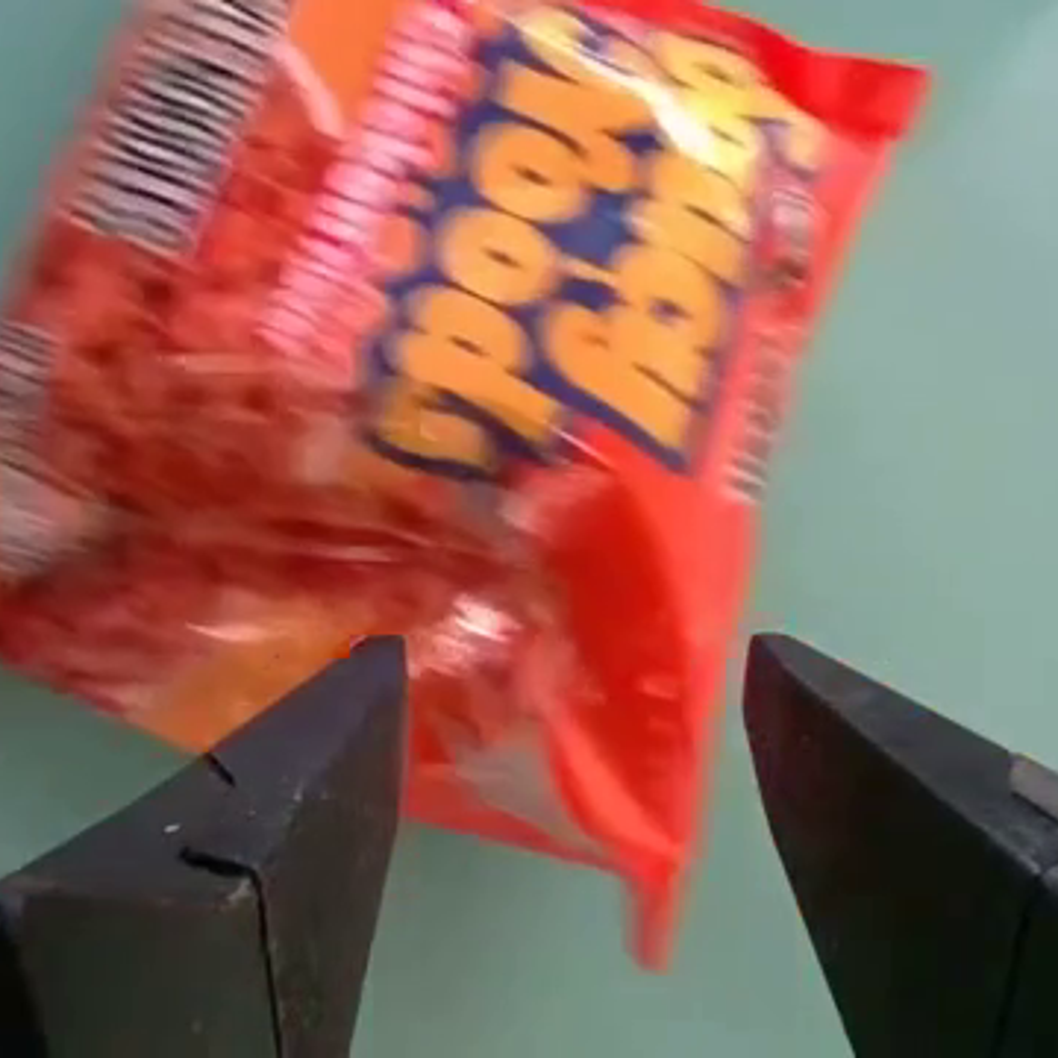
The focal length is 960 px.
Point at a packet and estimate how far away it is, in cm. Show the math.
Position in the image: (401, 333)
Endpoints: (15, 278), (753, 507)
Apparent size = sqrt((753 - 15)^2 + (507 - 278)^2) = 773 px
Actual size: about 10.2 cm
Distance = focal length * actual size / apparent size = 960 * 10.2 / 773 = 12.7 cm
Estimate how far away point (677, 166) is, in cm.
13.0
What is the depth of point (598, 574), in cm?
12.3
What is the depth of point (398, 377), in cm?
11.7
